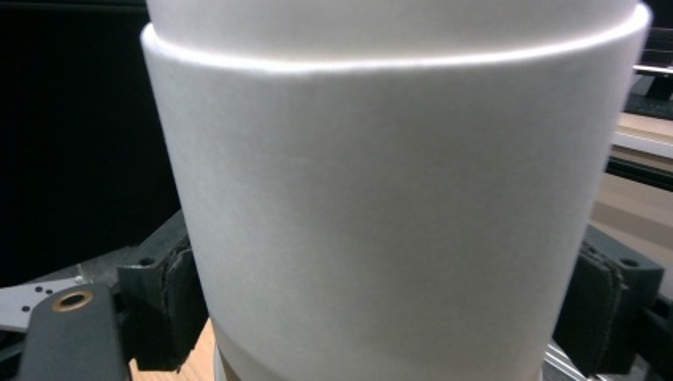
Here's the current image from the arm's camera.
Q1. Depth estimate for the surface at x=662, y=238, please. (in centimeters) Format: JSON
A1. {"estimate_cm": 115.6}

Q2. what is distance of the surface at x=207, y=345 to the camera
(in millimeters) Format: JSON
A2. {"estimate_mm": 496}

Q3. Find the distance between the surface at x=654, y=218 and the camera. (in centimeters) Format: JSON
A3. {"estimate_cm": 115.8}

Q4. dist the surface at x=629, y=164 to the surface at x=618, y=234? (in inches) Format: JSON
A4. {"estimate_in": 16.6}

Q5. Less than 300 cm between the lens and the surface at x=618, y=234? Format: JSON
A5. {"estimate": true}

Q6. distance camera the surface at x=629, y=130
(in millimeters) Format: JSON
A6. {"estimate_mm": 1200}

